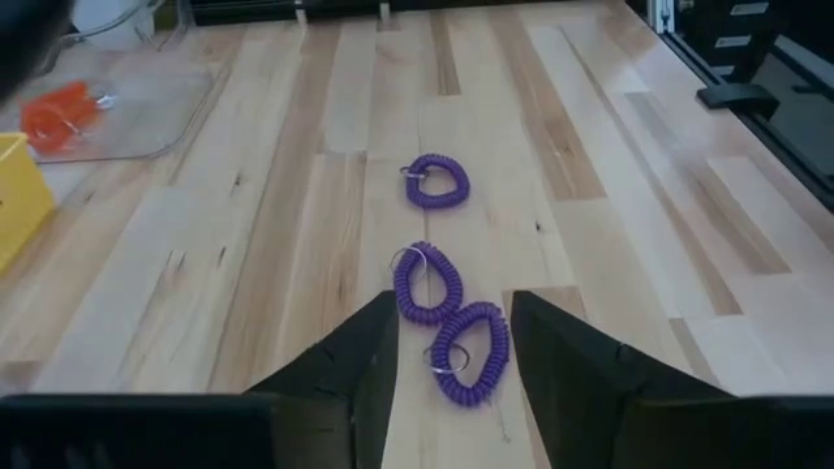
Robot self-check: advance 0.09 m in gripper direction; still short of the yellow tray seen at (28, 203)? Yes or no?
Yes
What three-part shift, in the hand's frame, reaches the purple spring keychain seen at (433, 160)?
0.001 m to the left / 0.001 m up / 0.231 m forward
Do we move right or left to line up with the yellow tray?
Left
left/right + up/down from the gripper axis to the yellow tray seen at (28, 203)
0.290 m to the left / 0.023 m down
